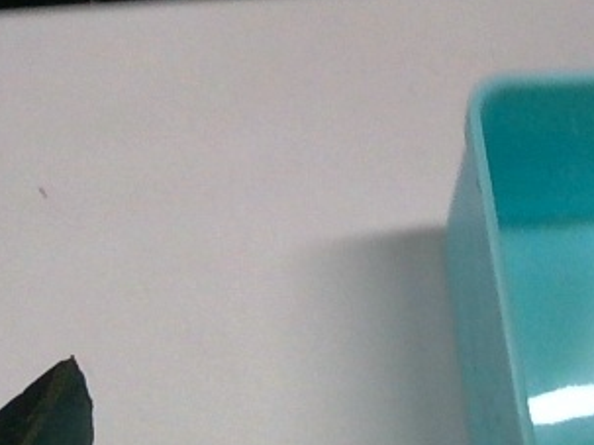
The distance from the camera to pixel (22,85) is 36.7 centimetres.
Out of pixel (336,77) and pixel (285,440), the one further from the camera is pixel (336,77).
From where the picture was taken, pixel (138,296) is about 30.3 centimetres away.
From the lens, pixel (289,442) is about 28.0 centimetres away.
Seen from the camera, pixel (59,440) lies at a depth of 9.2 centimetres.
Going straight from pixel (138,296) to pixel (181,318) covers 1.9 centimetres.
